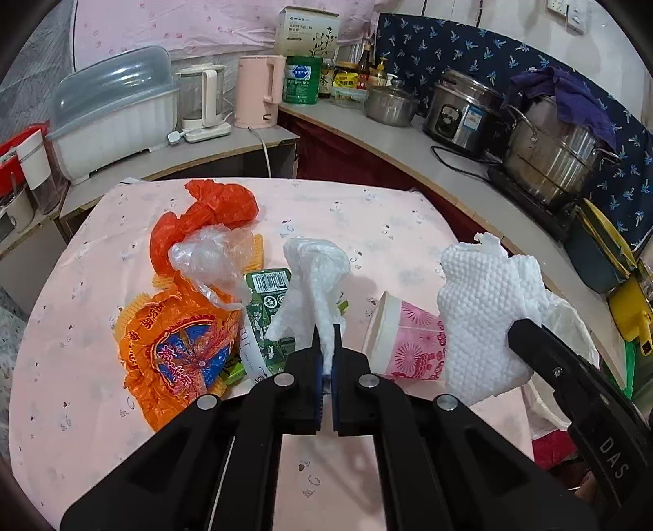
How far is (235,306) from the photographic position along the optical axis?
6.71 inches

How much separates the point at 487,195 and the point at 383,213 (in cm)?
30.6

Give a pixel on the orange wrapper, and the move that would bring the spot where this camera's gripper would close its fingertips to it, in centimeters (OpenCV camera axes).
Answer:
(176, 351), offset (-11.4, 3.1, 2.6)

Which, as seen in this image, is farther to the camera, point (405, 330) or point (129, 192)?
point (129, 192)

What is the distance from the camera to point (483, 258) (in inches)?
4.93

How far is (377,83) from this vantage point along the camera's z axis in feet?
2.81

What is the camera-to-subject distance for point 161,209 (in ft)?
1.11

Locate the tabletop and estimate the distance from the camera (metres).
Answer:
(367,213), 0.391 metres

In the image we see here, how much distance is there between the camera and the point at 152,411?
0.415 ft

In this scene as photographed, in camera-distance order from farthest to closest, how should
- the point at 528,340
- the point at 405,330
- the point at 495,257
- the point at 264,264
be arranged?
the point at 264,264 > the point at 405,330 > the point at 495,257 > the point at 528,340

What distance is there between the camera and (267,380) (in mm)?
77

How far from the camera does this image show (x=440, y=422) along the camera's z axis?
5.7 cm

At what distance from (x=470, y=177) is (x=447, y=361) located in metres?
0.58

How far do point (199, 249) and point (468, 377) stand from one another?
224 mm

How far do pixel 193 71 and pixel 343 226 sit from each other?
0.61 m

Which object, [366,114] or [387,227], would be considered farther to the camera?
[366,114]

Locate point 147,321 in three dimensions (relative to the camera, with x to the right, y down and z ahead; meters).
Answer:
(-0.145, 0.046, 0.162)

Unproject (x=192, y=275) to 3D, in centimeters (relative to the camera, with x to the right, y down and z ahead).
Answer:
(-11.1, 0.8, 18.5)

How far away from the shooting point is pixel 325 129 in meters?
0.64
